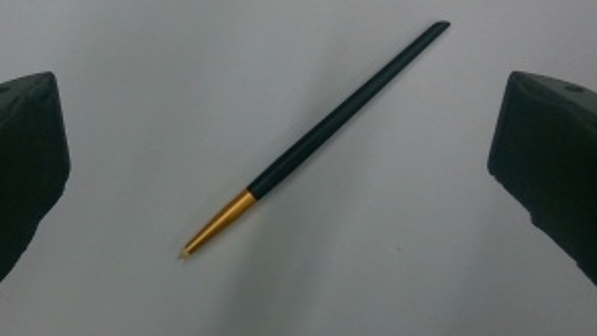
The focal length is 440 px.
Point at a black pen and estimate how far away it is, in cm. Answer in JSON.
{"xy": [324, 131], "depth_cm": 18.2}
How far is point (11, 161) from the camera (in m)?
0.072
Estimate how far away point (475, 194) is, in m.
0.177
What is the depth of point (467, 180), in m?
0.178
